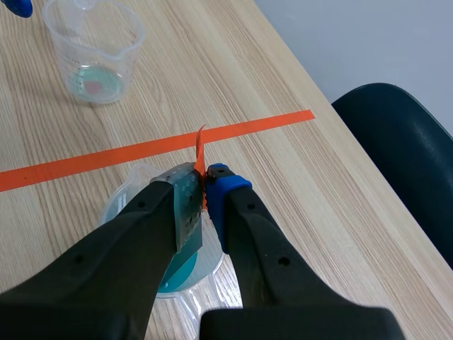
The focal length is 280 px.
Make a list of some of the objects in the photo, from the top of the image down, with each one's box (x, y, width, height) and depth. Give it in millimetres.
- clear plastic cup: [42, 0, 102, 103], 369 mm
- dark green chair: [332, 84, 121, 184], 476 mm
- orange tape strip: [0, 110, 314, 82], 262 mm

